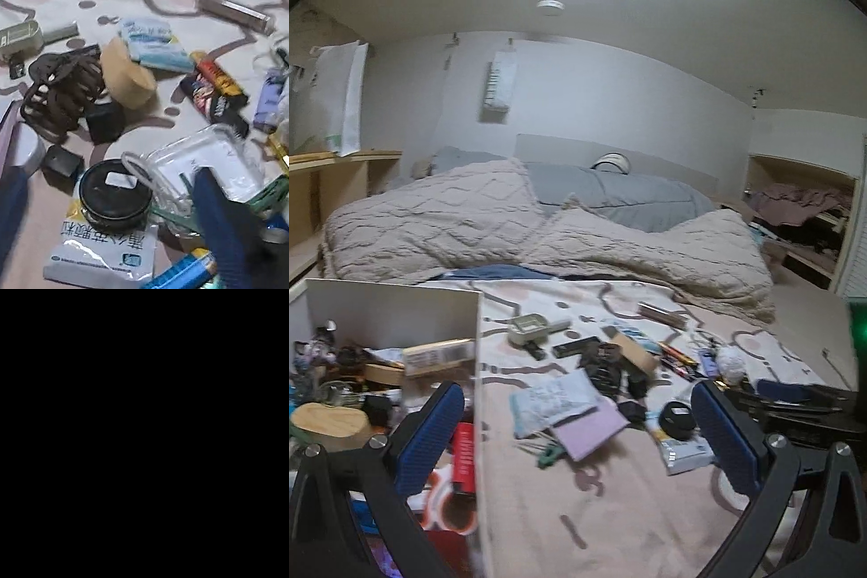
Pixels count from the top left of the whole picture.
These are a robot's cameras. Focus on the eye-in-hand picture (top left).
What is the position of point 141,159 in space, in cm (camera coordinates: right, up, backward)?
(-0.2, -1.1, -22.9)

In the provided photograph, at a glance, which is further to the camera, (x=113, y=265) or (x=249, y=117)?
(x=249, y=117)

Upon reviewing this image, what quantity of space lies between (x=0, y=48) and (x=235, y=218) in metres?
0.34

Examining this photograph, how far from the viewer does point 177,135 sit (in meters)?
0.26

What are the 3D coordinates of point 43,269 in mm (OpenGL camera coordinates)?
(-63, -84, -192)

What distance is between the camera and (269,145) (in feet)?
0.79

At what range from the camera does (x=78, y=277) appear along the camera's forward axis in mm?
186

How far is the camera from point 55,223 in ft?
0.71

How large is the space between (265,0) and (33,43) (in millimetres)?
296

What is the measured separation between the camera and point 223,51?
1.038 ft

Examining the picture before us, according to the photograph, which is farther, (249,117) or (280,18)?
(280,18)

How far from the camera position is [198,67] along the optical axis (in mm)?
296

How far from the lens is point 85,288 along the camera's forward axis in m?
0.18

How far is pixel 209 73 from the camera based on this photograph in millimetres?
281

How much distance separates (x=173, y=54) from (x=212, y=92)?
58 mm

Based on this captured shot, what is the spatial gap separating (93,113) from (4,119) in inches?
2.89

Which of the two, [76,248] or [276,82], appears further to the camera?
[276,82]
